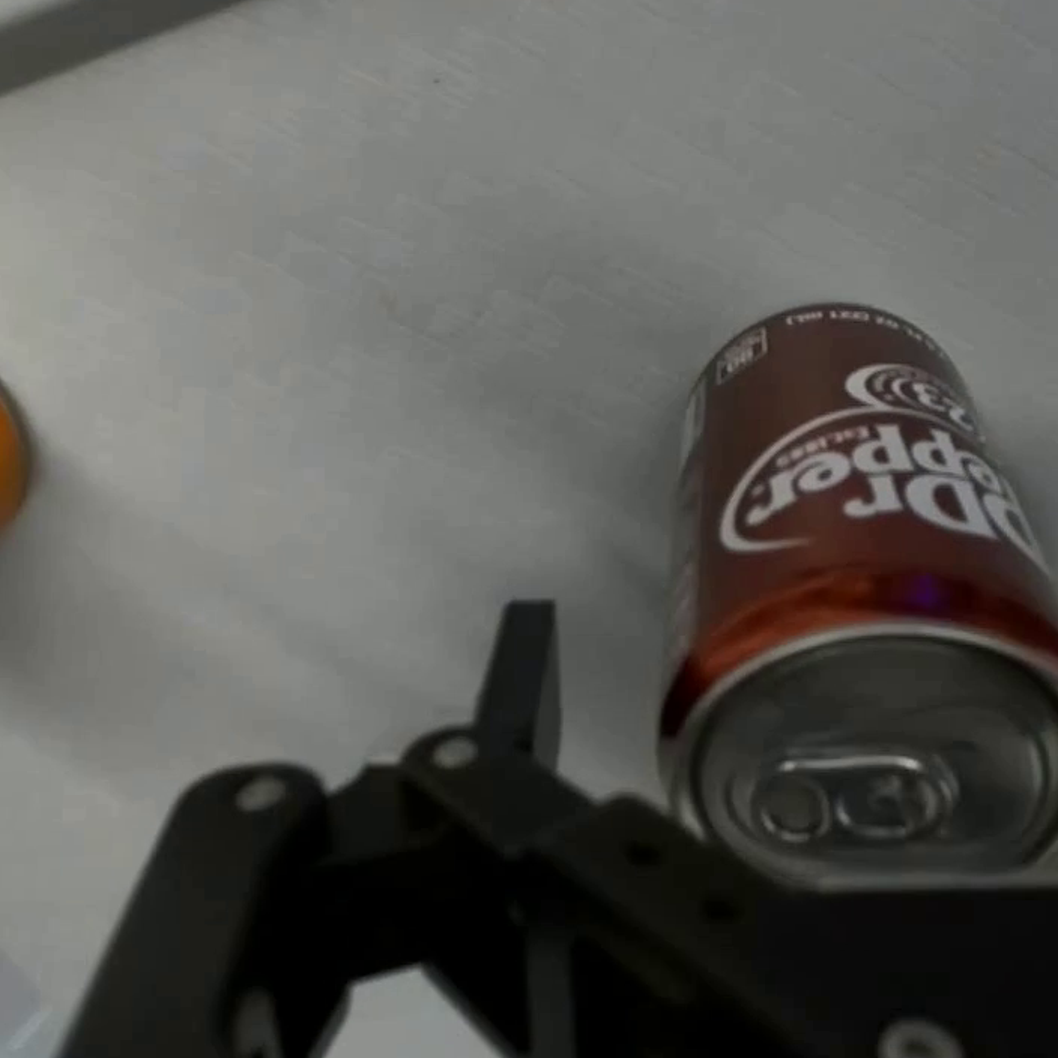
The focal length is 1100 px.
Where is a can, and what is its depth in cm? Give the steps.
Position in the image: (881, 732)
Endpoints: (671, 608), (1050, 583)
Span in the image = sqrt((1050 - 671)^2 + (608 - 583)^2) = 380 px
Real span: about 4.8 cm
Depth = focal length * real span / span in the image = 1100 * 4.8 / 380 = 13.9 cm
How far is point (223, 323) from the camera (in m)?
0.220
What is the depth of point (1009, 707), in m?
0.130
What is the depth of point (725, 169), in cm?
19.9
